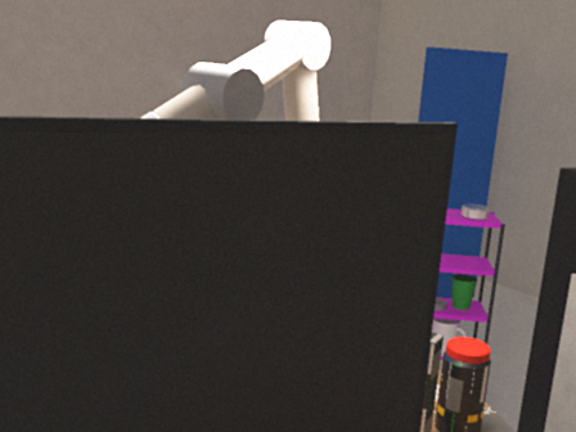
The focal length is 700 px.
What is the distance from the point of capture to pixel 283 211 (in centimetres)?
55.8

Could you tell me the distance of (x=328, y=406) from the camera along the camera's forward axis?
630mm

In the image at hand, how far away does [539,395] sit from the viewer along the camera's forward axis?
2303mm

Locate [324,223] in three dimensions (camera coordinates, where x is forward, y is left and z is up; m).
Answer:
(0.579, -0.030, -0.006)

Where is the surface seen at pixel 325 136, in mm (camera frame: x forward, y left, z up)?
(560, -30, 63)

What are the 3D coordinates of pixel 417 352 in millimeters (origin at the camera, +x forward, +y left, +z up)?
(666, -124, -132)

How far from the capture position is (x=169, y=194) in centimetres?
51.0

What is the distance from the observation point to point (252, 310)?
0.57 m

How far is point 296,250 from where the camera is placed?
0.57 meters

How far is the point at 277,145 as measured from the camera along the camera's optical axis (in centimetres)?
54.1

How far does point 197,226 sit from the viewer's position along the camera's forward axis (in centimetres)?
52.6

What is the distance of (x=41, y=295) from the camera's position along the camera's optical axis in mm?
484
